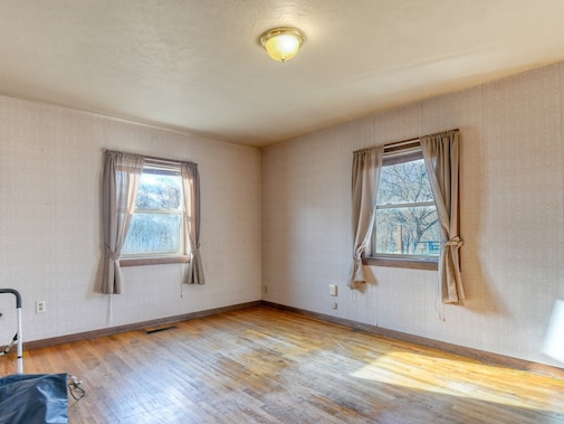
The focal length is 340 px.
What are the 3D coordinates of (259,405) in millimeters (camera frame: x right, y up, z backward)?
(-161, -1376, -2374)

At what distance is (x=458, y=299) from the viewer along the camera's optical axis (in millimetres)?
3346

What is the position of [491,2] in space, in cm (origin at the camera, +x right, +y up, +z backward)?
(128, 128, -215)

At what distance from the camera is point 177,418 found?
220 centimetres

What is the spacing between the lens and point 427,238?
374 centimetres

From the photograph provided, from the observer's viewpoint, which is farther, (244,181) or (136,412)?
(244,181)

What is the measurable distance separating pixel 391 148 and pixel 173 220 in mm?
2992

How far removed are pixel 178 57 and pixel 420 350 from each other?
3550 millimetres

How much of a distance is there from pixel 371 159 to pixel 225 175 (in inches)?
89.5

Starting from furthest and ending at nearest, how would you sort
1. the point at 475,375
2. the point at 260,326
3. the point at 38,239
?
the point at 260,326
the point at 38,239
the point at 475,375

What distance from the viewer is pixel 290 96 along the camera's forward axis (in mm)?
3580

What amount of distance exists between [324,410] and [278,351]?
1186mm

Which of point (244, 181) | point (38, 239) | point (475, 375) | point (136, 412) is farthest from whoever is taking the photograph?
point (244, 181)

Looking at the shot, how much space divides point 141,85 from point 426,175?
3066 mm

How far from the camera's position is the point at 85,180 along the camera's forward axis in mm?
3936

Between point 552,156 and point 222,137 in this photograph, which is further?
point 222,137

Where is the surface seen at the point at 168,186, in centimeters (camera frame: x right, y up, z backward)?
(-157, 35, -466)

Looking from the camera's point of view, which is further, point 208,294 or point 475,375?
point 208,294

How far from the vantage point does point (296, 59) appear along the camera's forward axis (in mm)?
2804

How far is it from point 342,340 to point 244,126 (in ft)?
9.65

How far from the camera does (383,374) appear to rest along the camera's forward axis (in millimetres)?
2905

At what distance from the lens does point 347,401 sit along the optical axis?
2.44 m

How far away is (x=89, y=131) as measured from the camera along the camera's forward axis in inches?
157
